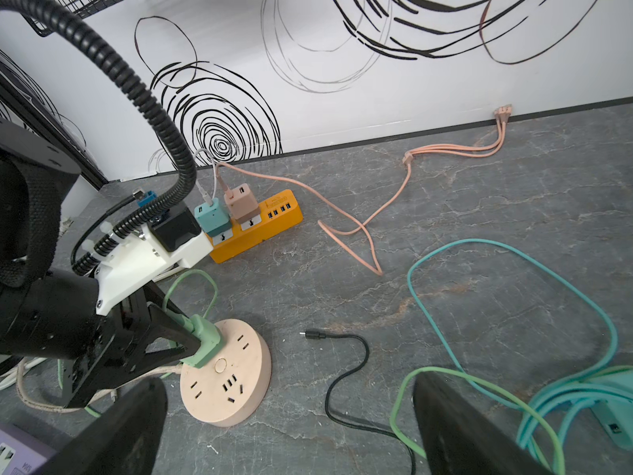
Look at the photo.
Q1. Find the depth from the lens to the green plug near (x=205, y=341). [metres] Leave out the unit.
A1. 0.266

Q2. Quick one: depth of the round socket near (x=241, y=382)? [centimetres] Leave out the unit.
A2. 27.1

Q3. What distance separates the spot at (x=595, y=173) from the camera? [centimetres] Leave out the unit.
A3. 35.7

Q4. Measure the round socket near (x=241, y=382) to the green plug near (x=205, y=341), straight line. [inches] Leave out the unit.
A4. 2.2

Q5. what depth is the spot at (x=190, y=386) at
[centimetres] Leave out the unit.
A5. 28.0

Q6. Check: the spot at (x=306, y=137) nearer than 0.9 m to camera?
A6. yep

